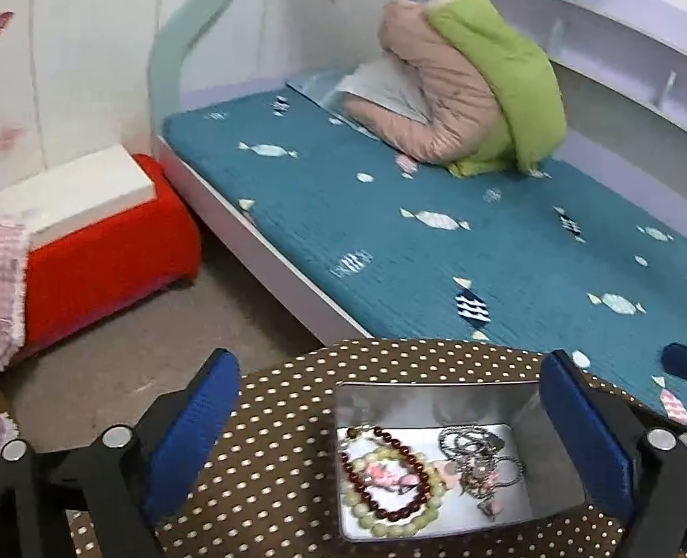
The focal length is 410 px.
<question>Camera distance of the surface at <452, 452>?
Options: 0.13 metres | 0.27 metres | 1.14 metres | 0.55 metres</question>
<answer>0.27 metres</answer>
<question>Depth of the surface at <162, 478> from the viewer?
Options: 0.05 metres | 0.07 metres</question>
<answer>0.07 metres</answer>
<question>Estimate how far from the lens the surface at <615, 88> is.
Options: 1.05 metres | 1.92 metres</question>
<answer>1.05 metres</answer>
<question>Say which is more distant from the camera: the surface at <310, 540> or the surface at <226, 43>.
Options: the surface at <310, 540> | the surface at <226, 43></question>
<answer>the surface at <226, 43></answer>
<question>does the surface at <514, 84> exceed 2 metres in distance from the camera
Options: Yes | No</question>
<answer>No</answer>
<question>Is the camera more than 0.4 metres away from the surface at <658, 45>?
Options: Yes | No</question>
<answer>Yes</answer>
<question>What's the as-the-crow-flies distance from the surface at <452, 452> to the surface at <162, 478>?
Options: 0.35 metres | 0.24 metres</question>
<answer>0.24 metres</answer>
<question>How much is the distance from the surface at <514, 84> to the surface at <658, 45>?
Options: 0.34 metres | 2.00 metres | 0.62 metres | 1.11 metres</question>
<answer>0.62 metres</answer>
